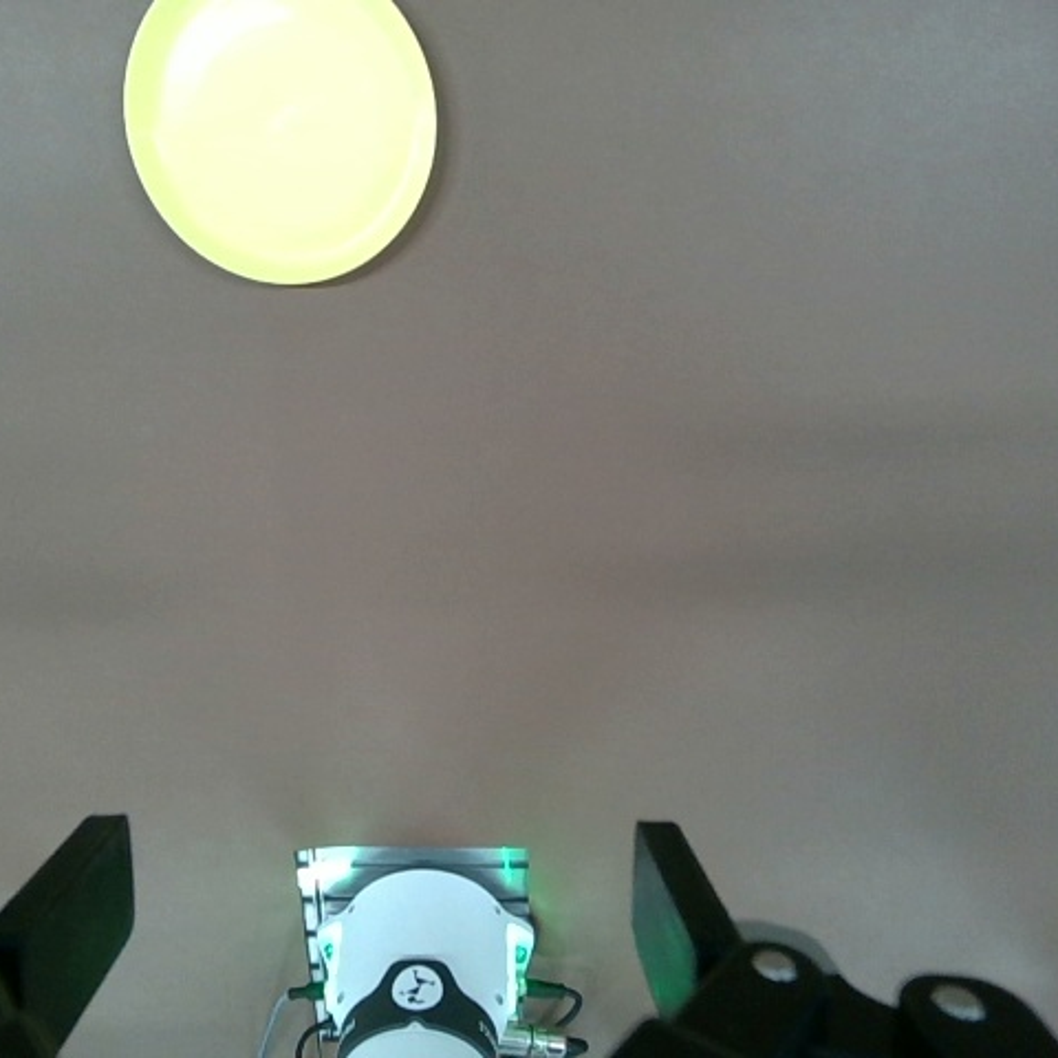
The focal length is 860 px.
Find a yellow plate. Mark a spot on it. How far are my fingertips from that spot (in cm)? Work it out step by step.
Where the fingertips would meet: at (392, 843), depth ≈ 16.4 cm
Yellow plate: at (278, 115), depth ≈ 51.5 cm
Ahead = object depth - fingertip depth = 51.5 - 16.4 = 35.1 cm
Right of the fingertips ≈ -9.2 cm
Down from the fingertips ≈ -31.3 cm
Straight-line distance = √(ahead² + right² + down²) = √(35.1² + (-9.2)² + (-31.3)²) = 47.9 cm
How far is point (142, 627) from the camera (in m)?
0.65
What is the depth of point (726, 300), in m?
0.55
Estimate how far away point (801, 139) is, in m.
0.52
